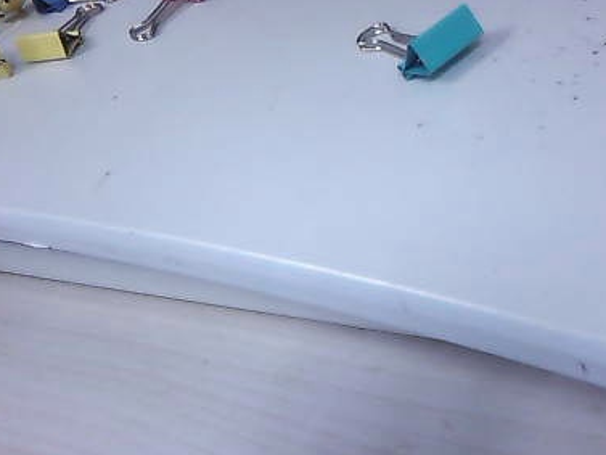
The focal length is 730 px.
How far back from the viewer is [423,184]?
209 millimetres

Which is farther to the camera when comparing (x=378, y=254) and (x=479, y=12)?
(x=479, y=12)

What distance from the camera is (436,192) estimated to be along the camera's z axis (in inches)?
8.06

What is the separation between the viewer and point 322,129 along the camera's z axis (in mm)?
245

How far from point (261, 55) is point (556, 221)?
0.502ft

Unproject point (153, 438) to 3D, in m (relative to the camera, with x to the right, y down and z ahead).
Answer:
(-0.049, 0.070, 0.242)

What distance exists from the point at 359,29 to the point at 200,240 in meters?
0.114

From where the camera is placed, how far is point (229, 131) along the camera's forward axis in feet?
0.859

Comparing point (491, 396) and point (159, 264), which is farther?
point (159, 264)

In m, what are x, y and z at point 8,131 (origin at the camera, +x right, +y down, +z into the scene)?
(-0.120, -0.039, 0.313)

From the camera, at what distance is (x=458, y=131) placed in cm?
22.1

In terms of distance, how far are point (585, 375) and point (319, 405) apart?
3.73 inches

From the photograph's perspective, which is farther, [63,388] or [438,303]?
[63,388]

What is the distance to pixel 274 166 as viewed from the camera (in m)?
0.238

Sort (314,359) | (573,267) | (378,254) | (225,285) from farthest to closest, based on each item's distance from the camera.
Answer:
(314,359), (225,285), (378,254), (573,267)

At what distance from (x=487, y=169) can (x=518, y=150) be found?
1.1 centimetres

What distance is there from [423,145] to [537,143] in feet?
0.112

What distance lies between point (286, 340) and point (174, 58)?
0.134 m

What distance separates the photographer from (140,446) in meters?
0.242

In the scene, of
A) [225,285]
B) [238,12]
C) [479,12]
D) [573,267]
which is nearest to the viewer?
[573,267]

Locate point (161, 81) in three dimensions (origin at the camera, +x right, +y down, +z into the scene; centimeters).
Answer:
(-5.7, -5.9, 30.5)

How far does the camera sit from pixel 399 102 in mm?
242

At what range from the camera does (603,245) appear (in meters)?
0.172
